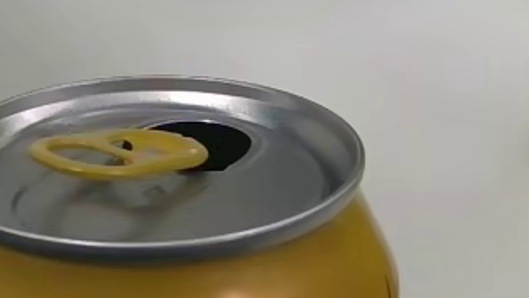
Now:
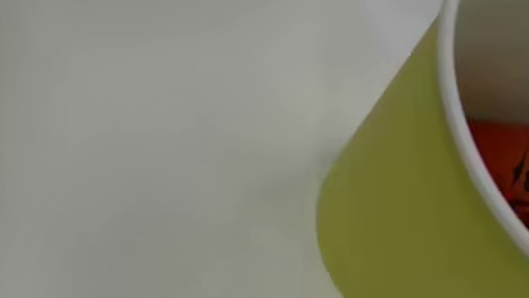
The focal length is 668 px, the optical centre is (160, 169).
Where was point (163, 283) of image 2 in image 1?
out of view
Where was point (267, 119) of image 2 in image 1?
[486, 61]
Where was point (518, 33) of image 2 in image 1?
out of view
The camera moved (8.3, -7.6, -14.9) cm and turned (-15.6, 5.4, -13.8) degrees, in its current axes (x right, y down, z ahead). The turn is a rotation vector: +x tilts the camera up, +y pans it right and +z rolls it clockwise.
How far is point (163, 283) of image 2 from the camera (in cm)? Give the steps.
In image 1: out of view, so can't triangulate
Depth: about 44.6 cm
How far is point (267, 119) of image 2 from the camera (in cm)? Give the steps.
In image 1: (486, 61)
Lens distortion: small
Without the rotation = (486, 61) rotated by (15.6, -5.4, 13.8) degrees = (469, -49)
Shift in x = 469 - 267 = 202 px
Pixels from centre = 469 - 160 = 309 px
Depth = (focal length * move right - pixels from centre * move ahead) / shift = (668 * 8.3 - 309 * (-14.9)) / 202 = (5544.4 - (-4604.1)) / 202 = 10148.5 / 202 = 50.2 cm
